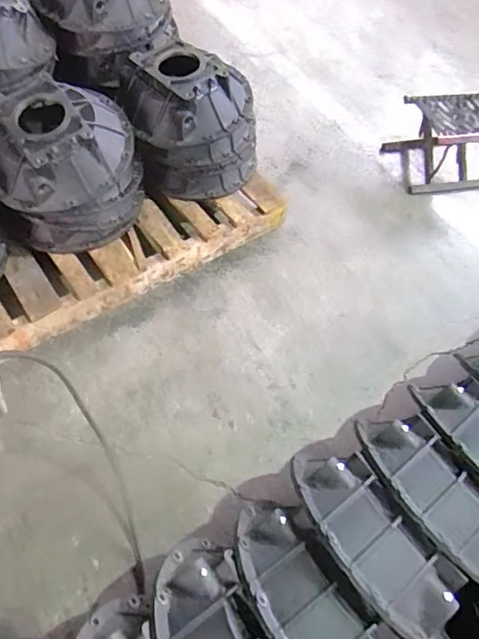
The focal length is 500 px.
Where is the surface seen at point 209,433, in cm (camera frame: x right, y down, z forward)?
(-7.2, 27.1, 121.6)

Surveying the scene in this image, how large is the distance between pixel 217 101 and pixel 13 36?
21.64 inches

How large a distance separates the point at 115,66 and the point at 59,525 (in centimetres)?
120.7

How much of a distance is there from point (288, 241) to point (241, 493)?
0.765 metres

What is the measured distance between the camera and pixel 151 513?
3.676ft

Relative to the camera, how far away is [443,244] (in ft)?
5.282

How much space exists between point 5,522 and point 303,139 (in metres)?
1.522

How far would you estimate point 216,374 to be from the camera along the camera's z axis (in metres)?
1.298

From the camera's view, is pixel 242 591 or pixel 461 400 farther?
pixel 461 400

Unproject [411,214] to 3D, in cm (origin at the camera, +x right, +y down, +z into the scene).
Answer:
(57.5, -35.5, 166.5)

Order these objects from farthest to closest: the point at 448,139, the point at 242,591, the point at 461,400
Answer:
the point at 448,139 → the point at 461,400 → the point at 242,591

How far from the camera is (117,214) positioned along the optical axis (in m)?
1.298

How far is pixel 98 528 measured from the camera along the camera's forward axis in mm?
1091

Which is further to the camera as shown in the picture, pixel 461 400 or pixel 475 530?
pixel 461 400

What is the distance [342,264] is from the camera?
152.8 cm

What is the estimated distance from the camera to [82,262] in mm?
1302

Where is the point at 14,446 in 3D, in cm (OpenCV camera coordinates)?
(-50.8, 28.5, 113.8)

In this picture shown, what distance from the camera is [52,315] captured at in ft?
4.075

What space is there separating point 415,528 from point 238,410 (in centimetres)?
49.9

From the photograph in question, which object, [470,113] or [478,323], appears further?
[470,113]

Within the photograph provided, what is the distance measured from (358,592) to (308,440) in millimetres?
428

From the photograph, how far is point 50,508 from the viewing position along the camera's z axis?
1098 mm

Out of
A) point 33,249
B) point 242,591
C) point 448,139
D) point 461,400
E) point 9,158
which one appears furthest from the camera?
point 448,139
